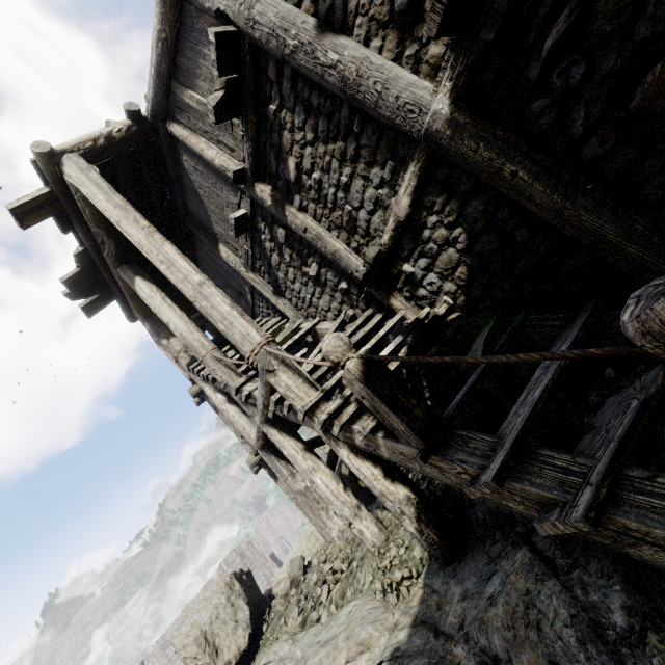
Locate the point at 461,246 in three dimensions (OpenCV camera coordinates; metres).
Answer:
(1.51, -1.00, 3.87)

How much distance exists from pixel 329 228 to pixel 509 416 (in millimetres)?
3809

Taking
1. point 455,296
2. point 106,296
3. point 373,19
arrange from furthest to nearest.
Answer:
point 106,296 > point 455,296 > point 373,19

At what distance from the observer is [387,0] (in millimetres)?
2990

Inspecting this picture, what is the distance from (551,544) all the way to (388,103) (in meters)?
4.13

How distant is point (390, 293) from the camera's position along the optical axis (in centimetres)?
507

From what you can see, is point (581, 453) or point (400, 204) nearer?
point (581, 453)

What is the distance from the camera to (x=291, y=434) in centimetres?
613

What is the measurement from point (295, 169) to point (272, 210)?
1016mm

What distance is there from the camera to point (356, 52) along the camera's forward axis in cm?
336

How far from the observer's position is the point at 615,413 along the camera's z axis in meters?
2.23

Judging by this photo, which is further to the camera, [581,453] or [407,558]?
[407,558]

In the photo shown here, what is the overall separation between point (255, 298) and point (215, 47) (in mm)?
5443

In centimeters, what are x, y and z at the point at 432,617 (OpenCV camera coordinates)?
(100, 285, 332)

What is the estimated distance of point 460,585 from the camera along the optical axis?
10.5ft

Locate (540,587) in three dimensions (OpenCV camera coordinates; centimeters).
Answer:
(146, 178, 232)

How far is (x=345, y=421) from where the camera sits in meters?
3.41

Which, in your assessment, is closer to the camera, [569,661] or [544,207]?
[569,661]

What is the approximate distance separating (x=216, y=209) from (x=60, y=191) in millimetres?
2741

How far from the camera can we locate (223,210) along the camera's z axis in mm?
7254

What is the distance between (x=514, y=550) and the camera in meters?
2.89

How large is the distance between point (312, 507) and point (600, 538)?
689cm

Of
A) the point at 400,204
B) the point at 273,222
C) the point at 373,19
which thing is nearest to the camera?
the point at 373,19
